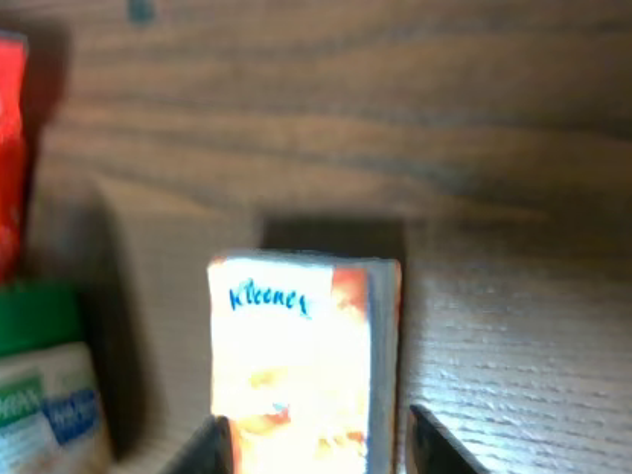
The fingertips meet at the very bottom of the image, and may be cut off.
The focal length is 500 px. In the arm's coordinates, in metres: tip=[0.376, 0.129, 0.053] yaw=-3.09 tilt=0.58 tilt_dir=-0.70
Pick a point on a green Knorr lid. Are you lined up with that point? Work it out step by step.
Green Knorr lid: at (19, 319)
Where the gripper would land: (365, 404)
Gap right in the picture ≈ -0.121 m
Gap up in the picture ≈ 0.015 m
Picture right, in the arm's axes = (cos(yaw), sin(yaw)) = (cos(-3.09), sin(-3.09)) = (-0.999, -0.052)
Picture up, in the arm's axes = (-sin(yaw), cos(yaw)) = (0.052, -0.999)
Move = gap right × picture right + gap up × picture up = -0.121 × (-0.999, -0.052) + 0.015 × (0.052, -0.999) = (0.122, -0.009) m
Goal = tip + move = (0.376, 0.129) + (0.122, -0.009) = (0.498, 0.120) m
Length of the move = √(0.122² + (-0.009)²) = 0.122 m
Lined up (within 0.02 m)? 0.122 ≥ 0.02, so no
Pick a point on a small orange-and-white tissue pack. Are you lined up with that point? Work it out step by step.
Small orange-and-white tissue pack: at (303, 307)
Where the gripper would land: (365, 404)
Gap right in the picture ≈ -0.016 m
Gap up in the picture ≈ 0.024 m
Picture right, in the arm's axes = (cos(yaw), sin(yaw)) = (cos(-3.09), sin(-3.09)) = (-0.999, -0.052)
Picture up, in the arm's axes = (-sin(yaw), cos(yaw)) = (0.052, -0.999)
Move = gap right × picture right + gap up × picture up = -0.016 × (-0.999, -0.052) + 0.024 × (0.052, -0.999) = (0.017, -0.023) m
Goal = tip + move = (0.376, 0.129) + (0.017, -0.023) = (0.393, 0.106) m
Length of the move = √(0.017² + (-0.023)²) = 0.029 m
Lined up (within 0.02 m)? 0.029 ≥ 0.02, so no
